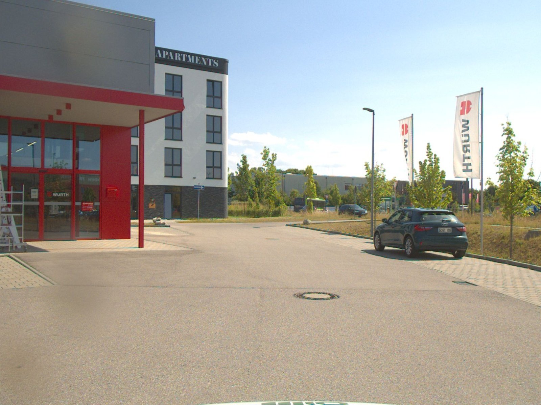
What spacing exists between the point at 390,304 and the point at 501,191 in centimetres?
1584

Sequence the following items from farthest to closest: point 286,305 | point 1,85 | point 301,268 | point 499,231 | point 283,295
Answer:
point 499,231 > point 1,85 > point 301,268 > point 283,295 > point 286,305

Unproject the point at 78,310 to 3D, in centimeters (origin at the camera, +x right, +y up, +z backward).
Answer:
(-263, -141, -752)

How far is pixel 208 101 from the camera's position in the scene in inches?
2026

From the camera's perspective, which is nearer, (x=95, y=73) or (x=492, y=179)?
(x=95, y=73)

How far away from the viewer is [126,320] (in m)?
6.84

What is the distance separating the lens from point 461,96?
26527 millimetres

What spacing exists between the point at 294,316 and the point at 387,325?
1.25 meters

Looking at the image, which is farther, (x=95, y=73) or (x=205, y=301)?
(x=95, y=73)

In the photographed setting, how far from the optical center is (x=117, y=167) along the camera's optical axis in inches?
795

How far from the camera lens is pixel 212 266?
12.4 meters

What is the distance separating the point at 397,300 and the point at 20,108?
13.2 metres

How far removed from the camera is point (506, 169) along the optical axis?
21494 millimetres

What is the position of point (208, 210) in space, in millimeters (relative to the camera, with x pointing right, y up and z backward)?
(-5751, -700, -50999)

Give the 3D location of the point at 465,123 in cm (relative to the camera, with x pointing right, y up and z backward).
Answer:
(937, 365, -2610)

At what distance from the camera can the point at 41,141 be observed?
1868 cm

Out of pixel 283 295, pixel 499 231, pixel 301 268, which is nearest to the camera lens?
pixel 283 295

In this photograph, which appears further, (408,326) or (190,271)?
(190,271)

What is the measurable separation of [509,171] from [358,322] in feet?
57.6

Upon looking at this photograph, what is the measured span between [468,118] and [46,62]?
18.9 meters

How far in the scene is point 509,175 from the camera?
22.2 m

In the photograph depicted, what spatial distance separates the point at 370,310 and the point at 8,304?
516 cm

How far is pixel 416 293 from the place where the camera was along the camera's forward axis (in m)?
9.19
